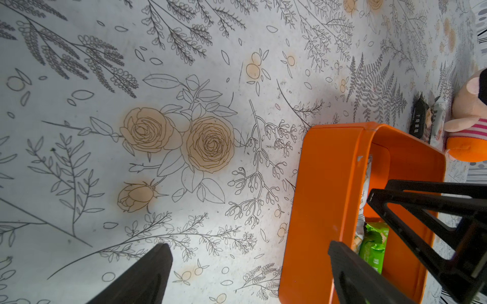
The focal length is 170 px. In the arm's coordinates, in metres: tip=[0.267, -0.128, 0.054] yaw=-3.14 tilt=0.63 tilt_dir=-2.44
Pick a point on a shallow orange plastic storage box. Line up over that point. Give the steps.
Shallow orange plastic storage box: pixel (337, 146)
Spot straight below the gripper: (217, 216)
Gap right in the picture ≈ 0.090 m
Gap up in the picture ≈ 0.052 m
Picture right, in the arm's axes = (cos(yaw), sin(yaw)) = (cos(-3.14), sin(-3.14)) = (-1.000, -0.002)
Picture up, in the arm's axes = (-sin(yaw), cos(yaw)) = (0.002, -1.000)
Move = gap right * picture right + gap up * picture up = 0.090 * (-1.000, -0.002) + 0.052 * (0.002, -1.000) = (-0.090, -0.052) m
New position = tip + move = (0.267, -0.128) + (-0.090, -0.052) = (0.177, -0.180) m
Distance to move = sqrt((-0.090)^2 + (-0.052)^2) = 0.104 m
Lined up before the move (within 0.02 m)? 0.104 >= 0.02, so no
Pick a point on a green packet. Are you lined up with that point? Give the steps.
Green packet: pixel (372, 248)
Spot straight below the gripper: (217, 216)
Gap right in the picture ≈ 0.170 m
Gap up in the picture ≈ -0.058 m
Picture right, in the arm's axes = (cos(yaw), sin(yaw)) = (cos(-3.14), sin(-3.14)) = (-1.000, -0.002)
Picture up, in the arm's axes = (-sin(yaw), cos(yaw)) = (0.002, -1.000)
Move = gap right * picture right + gap up * picture up = 0.170 * (-1.000, -0.002) + (-0.058) * (0.002, -1.000) = (-0.170, 0.058) m
New position = tip + move = (0.267, -0.128) + (-0.170, 0.058) = (0.097, -0.070) m
Distance to move = sqrt((-0.170)^2 + 0.058^2) = 0.180 m
Lined up (within 0.02 m)? 0.180 >= 0.02, so no
